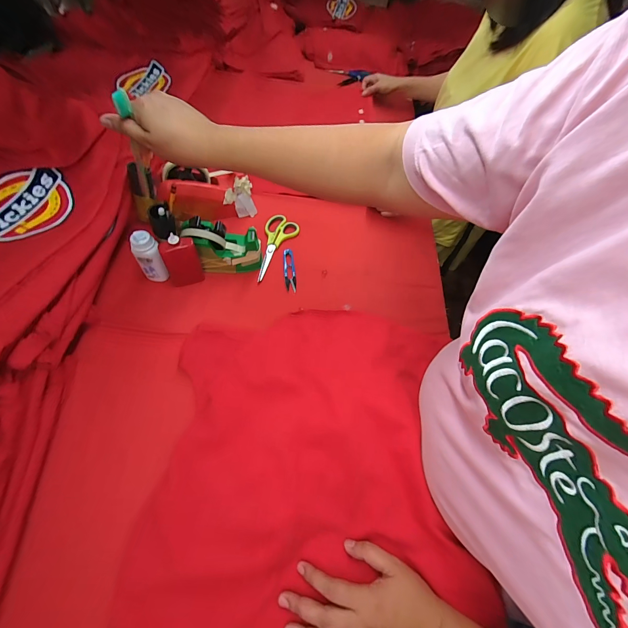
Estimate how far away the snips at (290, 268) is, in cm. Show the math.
Endpoints: (288, 248), (292, 291)
Real span ≈ 8.9 cm
Apparent span = √((292 - 288)² + (291 - 248)²) = 43 px
Focal length ≈ 300 px
Depth = focal length × real span / apparent span = 300 × 8.9 / 43 = 62.1 cm
